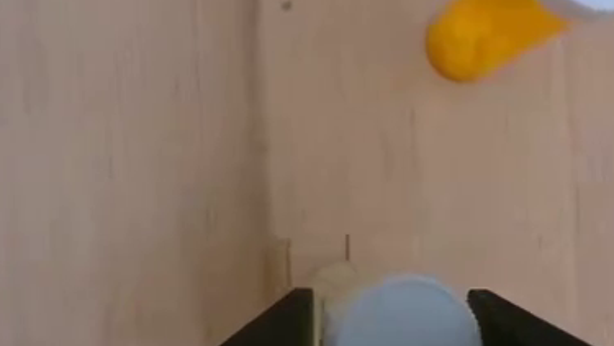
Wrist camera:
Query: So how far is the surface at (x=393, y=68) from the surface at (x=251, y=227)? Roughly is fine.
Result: 6 cm
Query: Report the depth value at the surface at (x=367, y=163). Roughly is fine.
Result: 15 cm
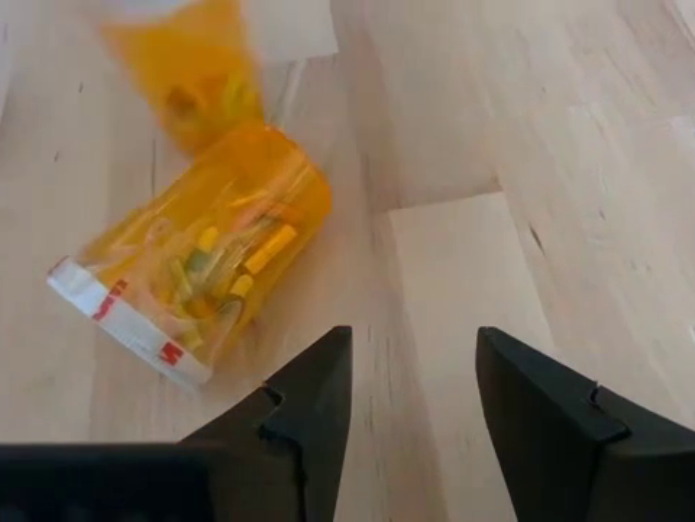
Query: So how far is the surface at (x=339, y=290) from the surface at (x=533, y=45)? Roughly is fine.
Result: 13 cm
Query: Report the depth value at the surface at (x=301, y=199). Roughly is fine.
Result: 13 cm
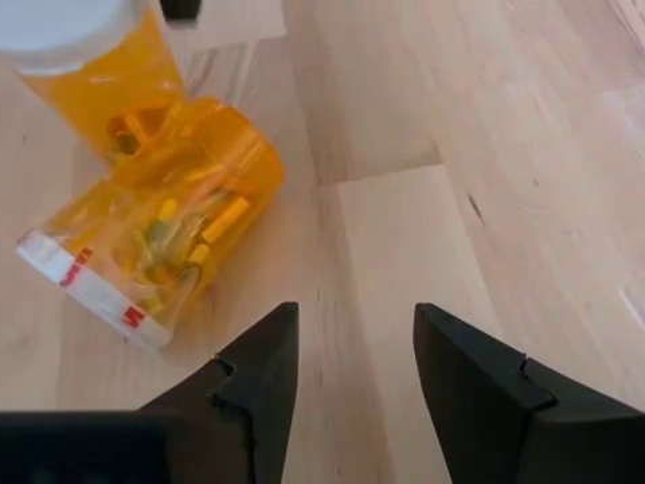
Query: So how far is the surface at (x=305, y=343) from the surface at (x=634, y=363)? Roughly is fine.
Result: 9 cm
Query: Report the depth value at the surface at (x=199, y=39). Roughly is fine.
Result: 19 cm
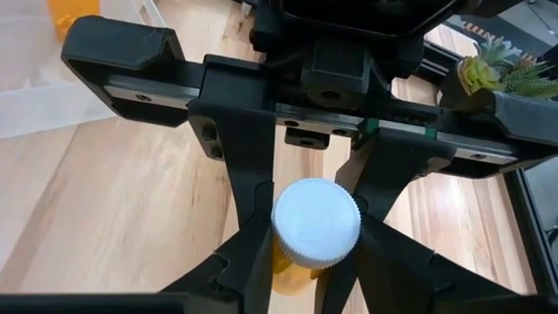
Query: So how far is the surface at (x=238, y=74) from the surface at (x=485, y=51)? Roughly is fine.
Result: 46 cm
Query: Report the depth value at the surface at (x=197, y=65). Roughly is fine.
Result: 12 cm
